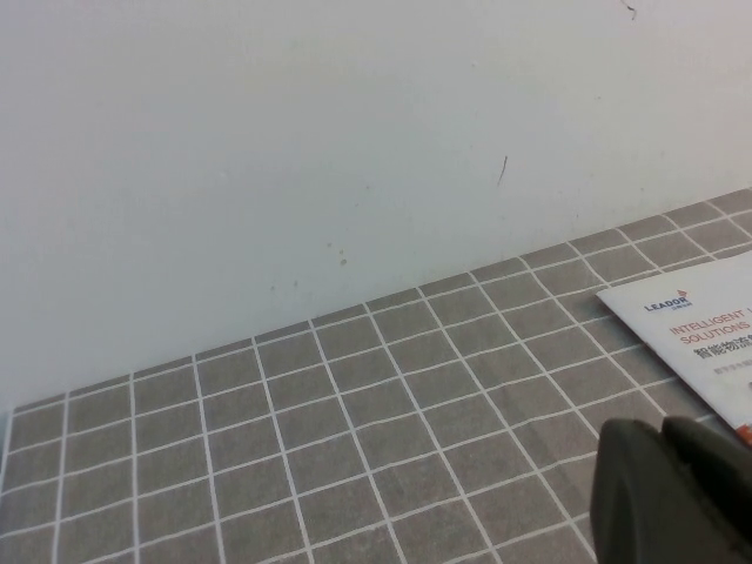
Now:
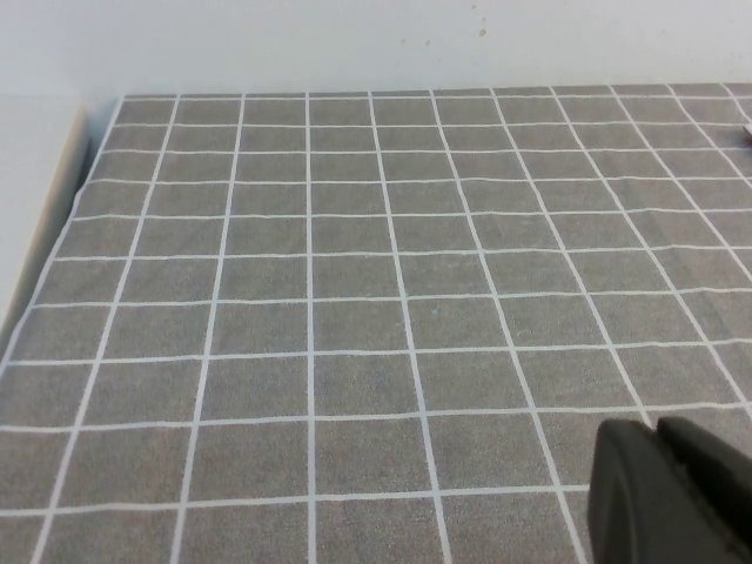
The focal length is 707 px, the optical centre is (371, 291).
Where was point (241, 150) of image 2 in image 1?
[139, 451]
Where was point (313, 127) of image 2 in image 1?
[205, 398]
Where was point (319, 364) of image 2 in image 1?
out of view
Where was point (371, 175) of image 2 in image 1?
[270, 446]
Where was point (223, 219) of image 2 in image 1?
[133, 550]
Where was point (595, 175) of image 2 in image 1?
[476, 388]
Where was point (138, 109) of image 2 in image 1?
[29, 425]
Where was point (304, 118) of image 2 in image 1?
[195, 388]
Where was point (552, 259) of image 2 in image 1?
[455, 508]
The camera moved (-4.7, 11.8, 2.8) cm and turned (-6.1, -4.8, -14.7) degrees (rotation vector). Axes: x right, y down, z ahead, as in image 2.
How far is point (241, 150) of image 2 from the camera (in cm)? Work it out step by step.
In image 1: (139, 451)
Lens distortion: small
With the camera's turn undone = (139, 451) rotated by (6.1, 4.8, 14.7) degrees = (183, 317)
Parallax in y = 317 - 150 = 167 px
Pixels from centre = 317 - 291 = 26 px
Depth = (focal length * move down - pixels from centre * move ahead) / parallax = (707 * 11.8 - 26 * 2.8) / 167 = (8342.6 - 72.8) / 167 = 8269.8 / 167 = 49.5 cm
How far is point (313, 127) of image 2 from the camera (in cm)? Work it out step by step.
In image 1: (205, 398)
Lens distortion: small
With the camera's turn undone = (205, 398) rotated by (6.1, 4.8, 14.7) degrees = (255, 285)
Parallax in y = 285 - 127 = 158 px
Pixels from centre = 285 - 291 = -6 px
Depth = (focal length * move down - pixels from centre * move ahead) / parallax = (707 * 11.8 - (-6) * 2.8) / 158 = (8342.6 - (-16.8)) / 158 = 8359.4 / 158 = 52.9 cm
